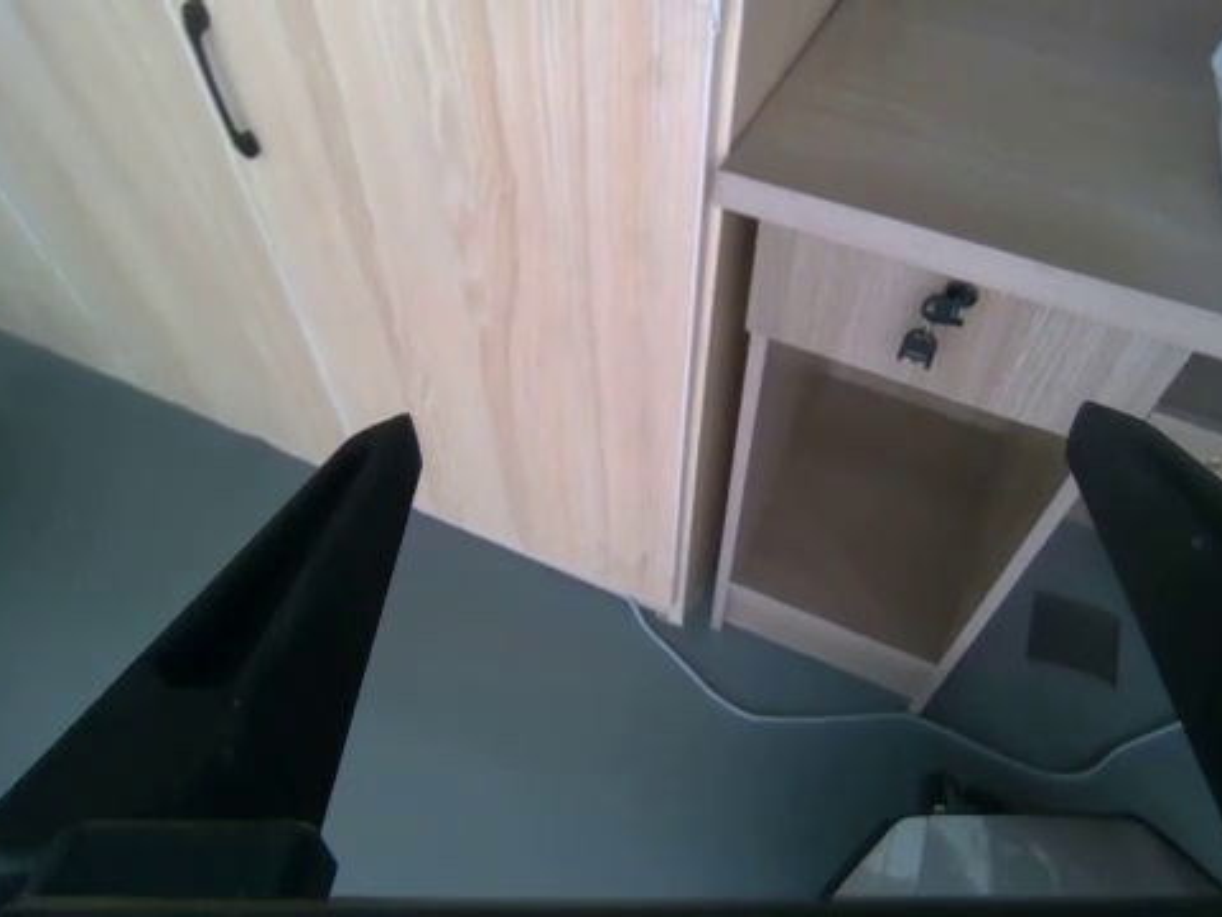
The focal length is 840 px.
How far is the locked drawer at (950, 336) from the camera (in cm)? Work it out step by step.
Actual size ≈ 29.1 cm
Edges: (754, 273), (1151, 402)
Size in the image = √((1151 - 754)² + (402 - 273)²) = 417 px
Distance from the camera = focal length × actual size / size in the image = 840 × 29.1 / 417 = 58.6 cm
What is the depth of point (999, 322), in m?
0.569
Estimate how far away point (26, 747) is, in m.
1.023
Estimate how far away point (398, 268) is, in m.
0.763
